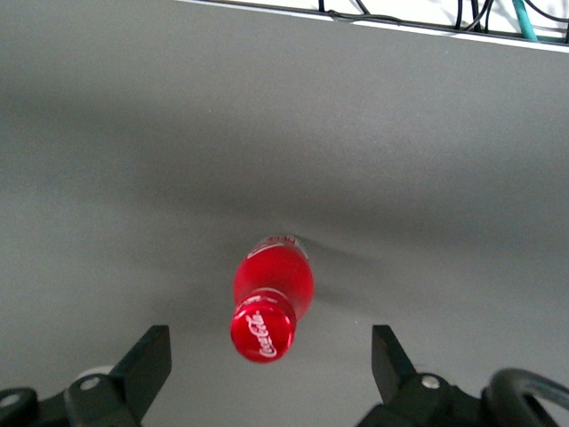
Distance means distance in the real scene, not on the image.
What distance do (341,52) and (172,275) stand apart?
0.265 meters

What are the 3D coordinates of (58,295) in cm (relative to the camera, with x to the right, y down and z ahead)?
(-22.3, 7.9, 32.8)

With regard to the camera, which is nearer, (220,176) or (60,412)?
(60,412)

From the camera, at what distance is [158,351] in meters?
0.129

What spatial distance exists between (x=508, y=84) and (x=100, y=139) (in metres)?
0.388

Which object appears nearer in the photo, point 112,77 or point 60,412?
point 60,412

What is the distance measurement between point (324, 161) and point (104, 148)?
209mm

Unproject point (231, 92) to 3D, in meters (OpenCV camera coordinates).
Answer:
(-0.054, -0.113, 0.320)

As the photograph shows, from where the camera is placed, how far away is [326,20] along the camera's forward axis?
318 mm

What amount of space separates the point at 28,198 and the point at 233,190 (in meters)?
0.198

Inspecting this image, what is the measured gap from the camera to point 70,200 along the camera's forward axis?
1.065ft

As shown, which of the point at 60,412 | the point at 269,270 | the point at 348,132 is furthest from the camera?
the point at 348,132

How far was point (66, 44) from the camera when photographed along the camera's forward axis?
320 millimetres

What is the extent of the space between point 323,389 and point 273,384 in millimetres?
48

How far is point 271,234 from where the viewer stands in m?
0.325

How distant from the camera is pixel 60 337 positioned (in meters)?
0.329

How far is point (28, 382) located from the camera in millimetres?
330

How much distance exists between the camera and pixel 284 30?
318 millimetres

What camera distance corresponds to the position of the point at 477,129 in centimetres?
32.0

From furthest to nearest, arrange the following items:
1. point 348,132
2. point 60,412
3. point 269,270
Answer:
point 348,132, point 269,270, point 60,412

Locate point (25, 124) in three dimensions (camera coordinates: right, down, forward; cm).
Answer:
(-25.1, -8.5, 32.3)
